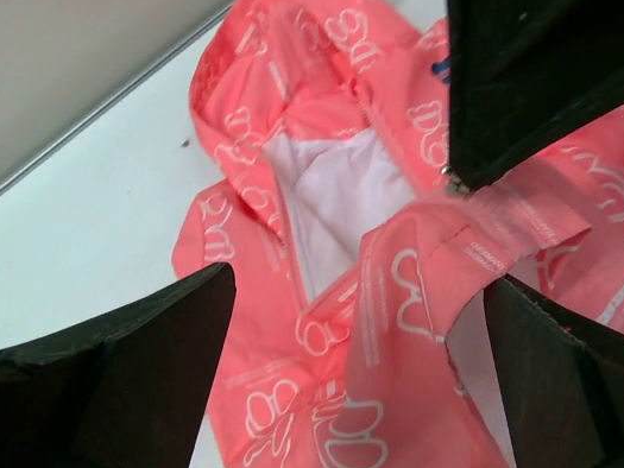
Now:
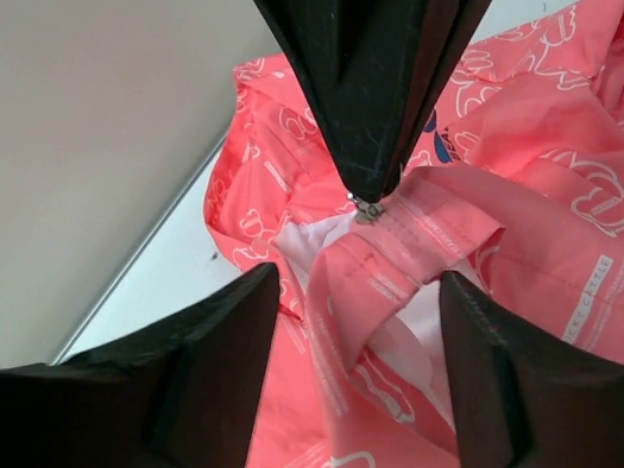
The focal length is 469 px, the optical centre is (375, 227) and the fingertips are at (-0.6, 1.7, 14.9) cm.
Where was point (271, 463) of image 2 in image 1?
[228, 369]
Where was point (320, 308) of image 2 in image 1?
[384, 264]
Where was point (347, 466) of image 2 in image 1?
[359, 410]
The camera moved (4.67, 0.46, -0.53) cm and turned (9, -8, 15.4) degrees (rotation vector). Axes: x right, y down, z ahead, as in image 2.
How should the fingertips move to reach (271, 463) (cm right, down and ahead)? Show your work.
Match in image 1: (228, 369)
Lens distortion: small
With the camera's turn undone = (228, 369) rotated by (-9, 8, -15.4) degrees = (343, 475)
Parallax in x = 343 - 271 = 72 px
Pixels from centre = 343 - 375 = -32 px
Depth = (focal length * move right - pixels from centre * move ahead) / parallax = (469 * 4.67 - (-32) * (-0.53)) / 72 = (2190.23 - 16.96) / 72 = 2173.27 / 72 = 30.2 cm
Right of the camera: about -6.8 cm
Down from the camera: about 15.4 cm
Offset = (right, down, depth) - fingertips = (-6.8, 15.4, 30.2) - (-0.6, 1.7, 14.9) = (-6.2, 13.7, 15.3) cm
Between the fingers? no
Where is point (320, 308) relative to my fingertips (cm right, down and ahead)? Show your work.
Match in image 1: (384, 264)
Lens distortion: small
With the camera's turn undone = (384, 264) rotated by (-9, 8, -15.4) degrees = (471, 327)
Parallax in x = 471 - 320 = 151 px
Pixels from centre = 471 - 375 = 96 px
Depth = (focal length * move right - pixels from centre * move ahead) / parallax = (469 * 4.67 - 96 * (-0.53)) / 151 = (2190.23 - (-50.88)) / 151 = 2241.11 / 151 = 14.8 cm
Right of the camera = (x - centre x) * depth / focal length = (320 - 375) * 14.8 / 469 = -1.7 cm
Down from the camera = (y - centre y) * depth / focal length = (308 - 227) * 14.8 / 469 = 2.6 cm
Offset = (right, down, depth) - fingertips = (-1.7, 2.6, 14.8) - (-0.6, 1.7, 14.9) = (-1.1, 0.9, -0.1) cm
Between the fingers? yes
